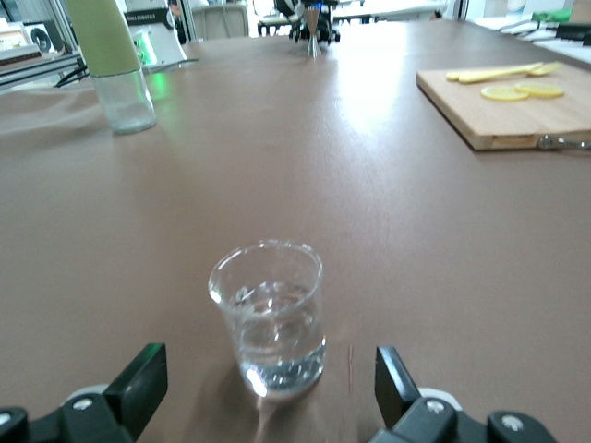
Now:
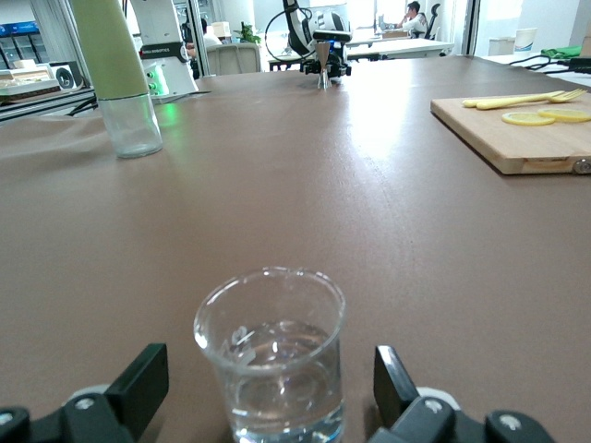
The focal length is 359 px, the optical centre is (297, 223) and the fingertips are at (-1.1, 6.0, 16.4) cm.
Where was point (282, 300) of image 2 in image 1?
[274, 266]
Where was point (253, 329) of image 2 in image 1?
[253, 288]
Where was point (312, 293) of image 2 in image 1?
[298, 260]
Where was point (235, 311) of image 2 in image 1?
[238, 275]
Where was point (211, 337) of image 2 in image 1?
[222, 293]
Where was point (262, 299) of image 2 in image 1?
[259, 265]
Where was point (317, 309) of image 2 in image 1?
[301, 272]
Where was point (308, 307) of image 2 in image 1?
[295, 271]
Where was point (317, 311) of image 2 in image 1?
[301, 274]
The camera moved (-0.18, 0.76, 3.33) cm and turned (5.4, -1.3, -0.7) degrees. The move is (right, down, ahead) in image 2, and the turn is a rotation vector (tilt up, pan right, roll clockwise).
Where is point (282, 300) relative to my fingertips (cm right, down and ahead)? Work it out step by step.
In image 1: (274, 266)
Lens distortion: small
Corrected for the turn = (274, 266) rotated by (-5.4, 1.3, 0.7) degrees = (281, 301)
Disparity in x = 281 - 282 = -1 px, too small to triangulate
Depth by eye ≈ 19.0 cm
Right of the camera = (x - centre x) · depth / focal length = (282 - 297) · 19.0 / 359 = -0.8 cm
Down from the camera = (y - centre y) · depth / focal length = (300 - 223) · 19.0 / 359 = 4.1 cm
Offset = (right, down, depth) - fingertips = (-0.8, 4.1, 19.0) - (-1.1, 6.0, 16.4) = (0.3, -1.9, 2.6) cm
Would the fingertips close on that exact spot? no
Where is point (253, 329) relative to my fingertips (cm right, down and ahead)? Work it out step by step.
In image 1: (253, 288)
Lens distortion: small
Corrected for the turn = (253, 288) rotated by (-5.4, 1.3, 0.7) degrees = (259, 323)
Disparity in x = 259 - 253 = 6 px, too small to triangulate
Depth by eye ≈ 17.6 cm
Right of the camera = (x - centre x) · depth / focal length = (253 - 297) · 17.6 / 359 = -2.2 cm
Down from the camera = (y - centre y) · depth / focal length = (329 - 223) · 17.6 / 359 = 5.2 cm
Offset = (right, down, depth) - fingertips = (-2.2, 5.2, 17.6) - (-1.1, 6.0, 16.4) = (-1.1, -0.8, 1.2) cm
Would the fingertips close on that exact spot? maybe
